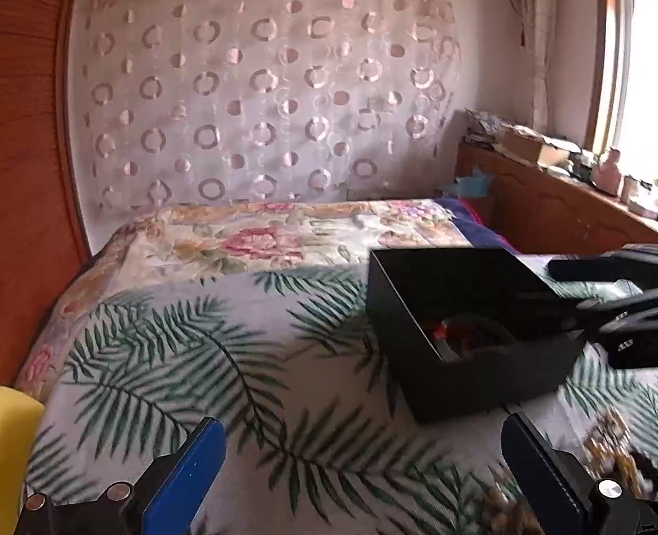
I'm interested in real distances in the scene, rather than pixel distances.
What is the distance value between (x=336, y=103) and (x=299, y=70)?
1.002ft

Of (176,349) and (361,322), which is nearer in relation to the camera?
(176,349)

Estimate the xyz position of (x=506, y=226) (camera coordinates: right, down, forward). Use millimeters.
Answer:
(980, -259, 1736)

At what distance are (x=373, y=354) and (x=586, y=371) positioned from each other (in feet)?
0.596

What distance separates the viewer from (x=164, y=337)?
254 millimetres

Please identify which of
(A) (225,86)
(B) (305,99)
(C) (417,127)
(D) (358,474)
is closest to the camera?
(D) (358,474)

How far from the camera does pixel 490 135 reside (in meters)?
1.868

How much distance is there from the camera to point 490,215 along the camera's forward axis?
72.07 inches

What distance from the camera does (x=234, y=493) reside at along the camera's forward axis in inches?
5.68

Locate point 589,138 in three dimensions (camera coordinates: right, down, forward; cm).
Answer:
(144.8, -82.4, 146.1)

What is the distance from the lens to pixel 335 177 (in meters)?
2.087

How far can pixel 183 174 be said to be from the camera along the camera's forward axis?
1.865 metres

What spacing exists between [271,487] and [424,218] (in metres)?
1.286

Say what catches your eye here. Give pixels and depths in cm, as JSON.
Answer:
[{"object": "palm-leaf bedspread", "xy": [264, 388], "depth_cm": 21.1}]

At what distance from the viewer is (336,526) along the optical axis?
0.130 meters

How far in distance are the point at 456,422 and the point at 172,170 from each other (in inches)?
80.84

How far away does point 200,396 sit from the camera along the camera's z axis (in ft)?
0.665

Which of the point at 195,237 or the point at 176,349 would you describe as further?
the point at 195,237
